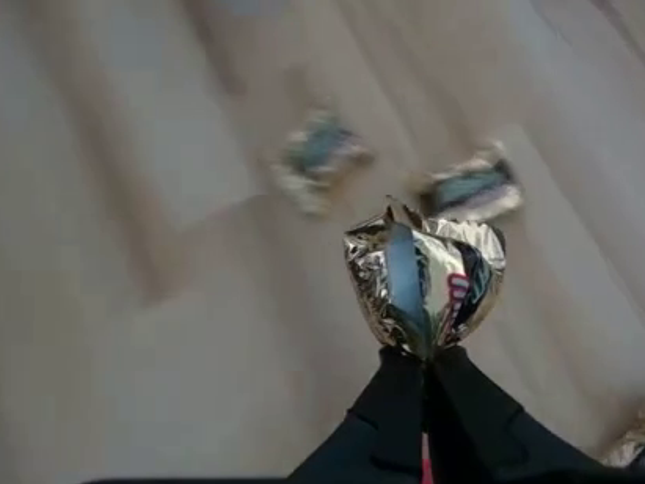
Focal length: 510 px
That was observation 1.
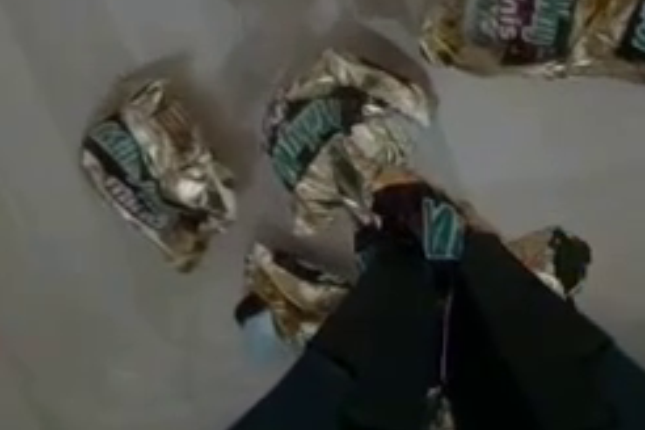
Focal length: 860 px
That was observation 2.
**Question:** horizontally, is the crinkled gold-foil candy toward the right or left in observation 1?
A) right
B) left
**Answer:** A) right

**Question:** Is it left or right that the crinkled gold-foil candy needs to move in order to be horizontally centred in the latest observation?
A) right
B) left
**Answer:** A) right

